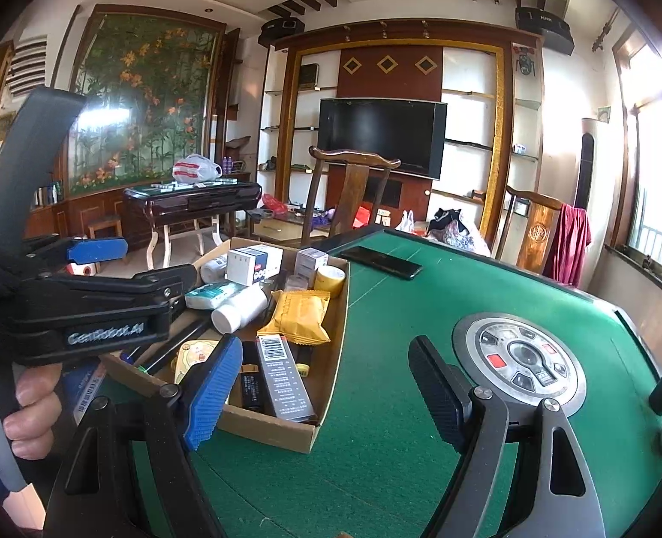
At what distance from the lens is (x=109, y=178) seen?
1.89 metres

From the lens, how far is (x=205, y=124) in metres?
2.68

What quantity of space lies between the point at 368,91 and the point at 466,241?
166.9cm

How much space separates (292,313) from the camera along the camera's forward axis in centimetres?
24.2

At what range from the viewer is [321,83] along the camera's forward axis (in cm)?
234.0

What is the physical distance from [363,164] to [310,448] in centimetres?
100.9

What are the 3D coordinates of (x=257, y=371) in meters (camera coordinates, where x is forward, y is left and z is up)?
(0.202, 0.061, -0.085)

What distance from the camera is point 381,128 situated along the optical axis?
6.829ft

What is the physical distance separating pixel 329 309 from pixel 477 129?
88.14 inches

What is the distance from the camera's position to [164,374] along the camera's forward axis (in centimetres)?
19.1

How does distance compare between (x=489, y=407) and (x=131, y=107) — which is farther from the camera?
(x=131, y=107)

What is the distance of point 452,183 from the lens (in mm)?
2033

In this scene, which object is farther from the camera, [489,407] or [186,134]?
[186,134]

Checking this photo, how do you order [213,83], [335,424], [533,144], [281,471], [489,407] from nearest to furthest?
[489,407] < [281,471] < [335,424] < [533,144] < [213,83]

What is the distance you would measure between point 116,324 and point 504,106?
2.47m

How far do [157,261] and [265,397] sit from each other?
94.54 inches

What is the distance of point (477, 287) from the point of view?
466mm

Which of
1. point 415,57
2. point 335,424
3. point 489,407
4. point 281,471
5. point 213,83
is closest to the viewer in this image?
point 489,407

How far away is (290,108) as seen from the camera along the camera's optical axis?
2543mm

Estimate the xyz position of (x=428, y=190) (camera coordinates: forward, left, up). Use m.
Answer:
(2.142, -0.856, 0.691)

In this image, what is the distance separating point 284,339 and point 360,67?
9.144 ft

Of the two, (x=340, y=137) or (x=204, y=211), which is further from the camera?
(x=340, y=137)

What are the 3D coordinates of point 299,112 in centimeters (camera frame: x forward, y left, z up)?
(257.0, 34.0, 174.5)
